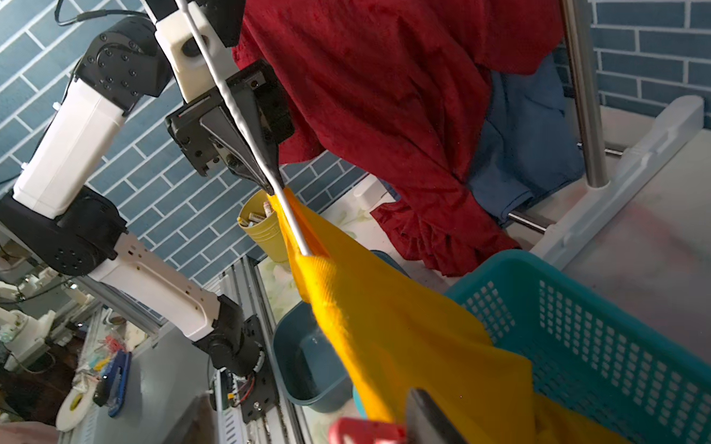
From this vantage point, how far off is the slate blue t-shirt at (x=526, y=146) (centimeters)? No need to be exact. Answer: approximately 65 centimeters
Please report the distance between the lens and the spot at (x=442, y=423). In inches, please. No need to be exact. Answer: approximately 3 inches
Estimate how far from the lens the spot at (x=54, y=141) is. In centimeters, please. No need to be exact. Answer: approximately 34 centimeters
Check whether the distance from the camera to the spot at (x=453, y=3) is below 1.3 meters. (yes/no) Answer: yes
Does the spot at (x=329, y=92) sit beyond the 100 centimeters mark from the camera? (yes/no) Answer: no
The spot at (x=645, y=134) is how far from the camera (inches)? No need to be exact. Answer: approximately 25 inches
